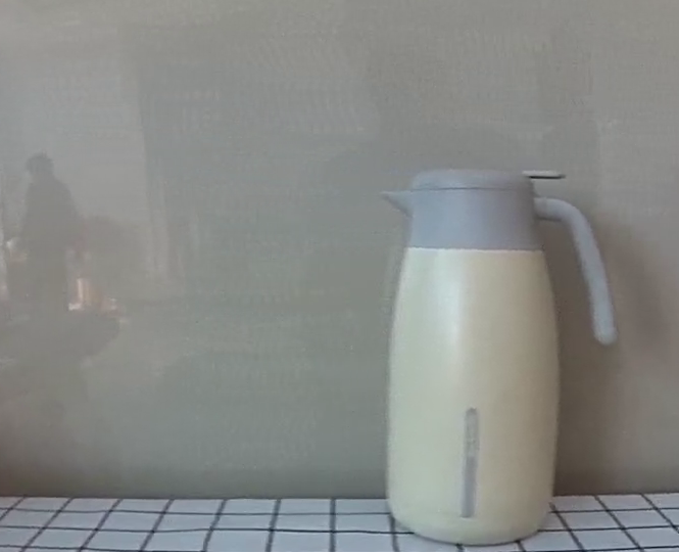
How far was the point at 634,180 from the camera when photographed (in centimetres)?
66.6

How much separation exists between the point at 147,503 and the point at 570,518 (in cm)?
36.0

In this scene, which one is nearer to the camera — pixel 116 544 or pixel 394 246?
pixel 116 544

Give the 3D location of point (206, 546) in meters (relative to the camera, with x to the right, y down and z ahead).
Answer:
(-0.096, 0.196, 0.528)

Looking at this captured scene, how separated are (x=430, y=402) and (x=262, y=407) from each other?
192 millimetres

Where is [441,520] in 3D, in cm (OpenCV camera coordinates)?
(7.6, 17.4, 53.2)

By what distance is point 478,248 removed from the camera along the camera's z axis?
534 millimetres

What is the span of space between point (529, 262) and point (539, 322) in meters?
0.044

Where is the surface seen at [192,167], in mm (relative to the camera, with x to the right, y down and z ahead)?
(-126, -99, 668)

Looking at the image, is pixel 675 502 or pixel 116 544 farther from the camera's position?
pixel 675 502

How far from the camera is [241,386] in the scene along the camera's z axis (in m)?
0.672

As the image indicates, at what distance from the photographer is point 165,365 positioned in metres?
0.672

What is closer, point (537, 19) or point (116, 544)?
point (116, 544)

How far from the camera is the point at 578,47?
2.174ft

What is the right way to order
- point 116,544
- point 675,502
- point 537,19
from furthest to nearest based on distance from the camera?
point 537,19, point 675,502, point 116,544

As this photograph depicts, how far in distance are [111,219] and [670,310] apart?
514 mm

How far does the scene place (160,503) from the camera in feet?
2.049

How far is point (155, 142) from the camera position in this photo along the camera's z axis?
668 millimetres

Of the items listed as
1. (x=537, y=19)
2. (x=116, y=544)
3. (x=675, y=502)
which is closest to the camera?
(x=116, y=544)

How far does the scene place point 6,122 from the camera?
2.183ft

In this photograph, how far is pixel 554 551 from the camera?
519 mm

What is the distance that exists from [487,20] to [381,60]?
10.5cm

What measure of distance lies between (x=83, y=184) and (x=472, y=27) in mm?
376
